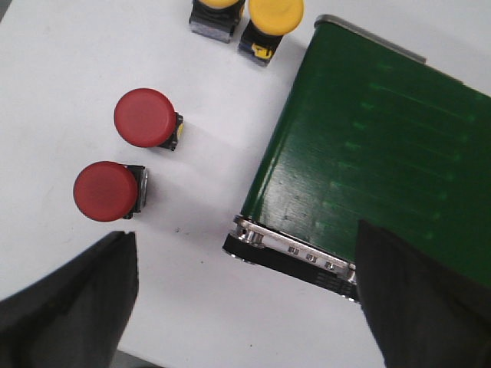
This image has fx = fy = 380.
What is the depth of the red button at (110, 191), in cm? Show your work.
Real size: about 3.8 cm
Endpoints: (74, 191), (137, 191)
Apparent size = 137 - 74 = 63 px
Depth = focal length * real size / apparent size = 380 * 3.8 / 63 = 22.9 cm
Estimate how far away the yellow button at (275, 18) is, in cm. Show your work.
Real size: about 3.4 cm
Endpoints: (251, 18), (301, 18)
Apparent size = 301 - 251 = 50 px
Depth = focal length * real size / apparent size = 380 * 3.4 / 50 = 25.8 cm
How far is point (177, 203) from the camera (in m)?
0.315
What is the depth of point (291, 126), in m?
0.257
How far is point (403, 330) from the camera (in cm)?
8.9
